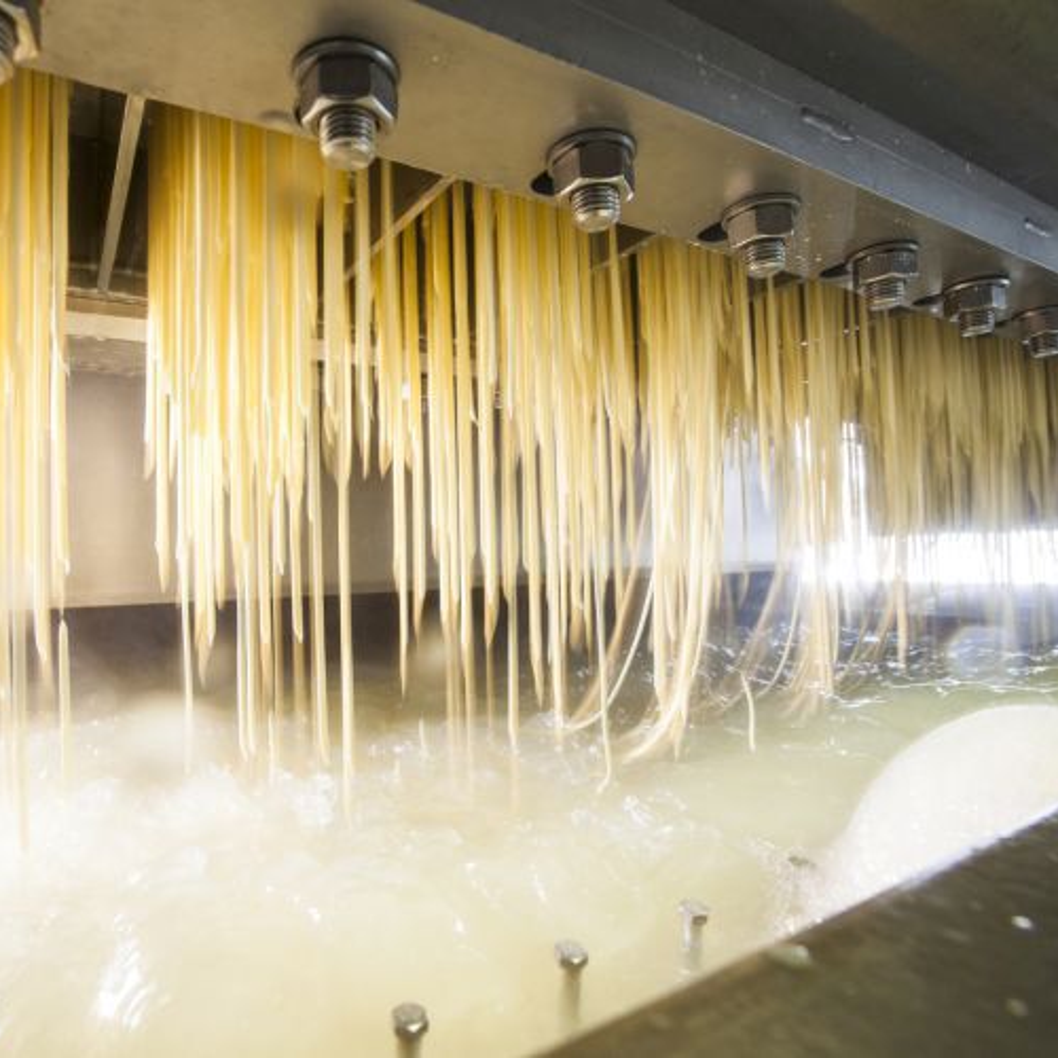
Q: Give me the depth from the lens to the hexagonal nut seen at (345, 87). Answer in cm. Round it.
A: Estimated at 21 cm.
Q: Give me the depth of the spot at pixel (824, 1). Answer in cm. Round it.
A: Estimated at 27 cm.
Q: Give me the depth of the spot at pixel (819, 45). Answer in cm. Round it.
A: Estimated at 28 cm.
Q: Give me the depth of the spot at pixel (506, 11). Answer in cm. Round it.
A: Estimated at 21 cm.
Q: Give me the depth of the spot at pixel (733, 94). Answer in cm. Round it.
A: Estimated at 25 cm.
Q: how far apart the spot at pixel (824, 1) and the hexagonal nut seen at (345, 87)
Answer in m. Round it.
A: About 0.19 m.
